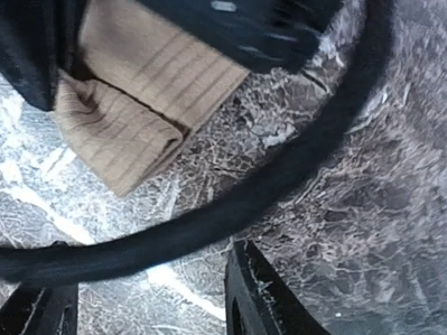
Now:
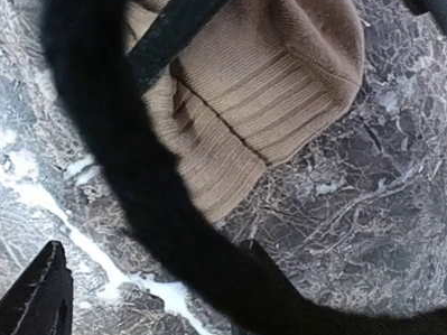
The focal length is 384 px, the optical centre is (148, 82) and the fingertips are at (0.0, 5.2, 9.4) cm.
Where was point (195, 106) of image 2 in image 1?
[114, 92]
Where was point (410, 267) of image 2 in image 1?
[411, 203]
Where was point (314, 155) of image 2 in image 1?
[250, 110]
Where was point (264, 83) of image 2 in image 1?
[167, 59]
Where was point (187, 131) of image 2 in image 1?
[101, 120]
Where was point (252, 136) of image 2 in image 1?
[169, 107]
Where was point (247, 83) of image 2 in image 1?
[151, 63]
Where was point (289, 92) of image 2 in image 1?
[192, 61]
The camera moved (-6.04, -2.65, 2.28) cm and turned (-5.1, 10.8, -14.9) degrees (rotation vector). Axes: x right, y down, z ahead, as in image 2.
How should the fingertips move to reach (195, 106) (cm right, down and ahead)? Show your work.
In image 1: (114, 92)
Lens distortion: small
With the camera's turn undone = (114, 92) rotated by (5.1, -10.8, 14.9) degrees = (43, 39)
Parallax in x = 43 − 195 = -152 px
Pixels from centre = 43 − 148 = -105 px
Depth = (focal length × move right − pixels from centre × move ahead) ÷ parallax = (384 × (-6.04) − (-105) × 2.28) ÷ (-152) = (-2319.36 − (-239.4)) ÷ (-152) = -2079.96 ÷ (-152) = 13.7 cm
Right of the camera = (x − centre x) × depth ÷ focal length = (195 − 148) × 13.7 ÷ 384 = 1.7 cm
Down from the camera = (y − centre y) × depth ÷ focal length = (106 − 82) × 13.7 ÷ 384 = 0.9 cm
From the fingertips = (right, down, depth) − fingertips = (1.7, 0.9, 13.7) − (0.0, 5.2, 9.4) = (1.7, -4.3, 4.3) cm
Between the fingers? no
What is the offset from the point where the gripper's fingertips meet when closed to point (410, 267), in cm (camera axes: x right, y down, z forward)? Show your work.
In image 1: (411, 203)
Lens distortion: too large to triangulate
Estimated depth ≈ 15.9 cm
Right of the camera ≈ 14.3 cm
Down from the camera ≈ 10.0 cm
From the fingertips = (right, down, depth) − fingertips = (14.3, 10.0, 15.9) − (0.0, 5.2, 9.4) = (14.3, 4.8, 6.5) cm
Between the fingers? no
